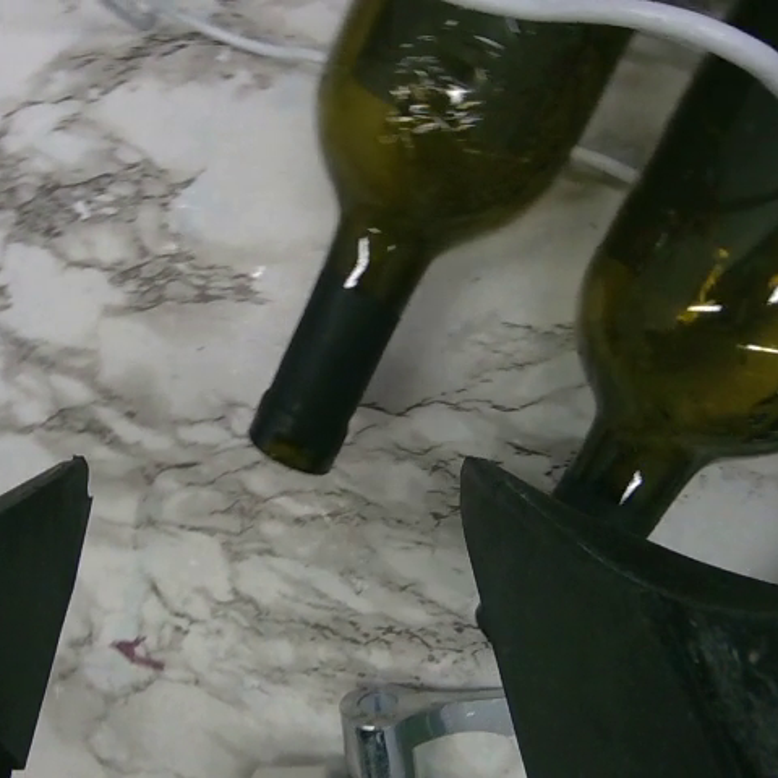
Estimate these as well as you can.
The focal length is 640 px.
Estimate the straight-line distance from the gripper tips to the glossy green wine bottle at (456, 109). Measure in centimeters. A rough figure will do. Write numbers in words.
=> Ten centimetres
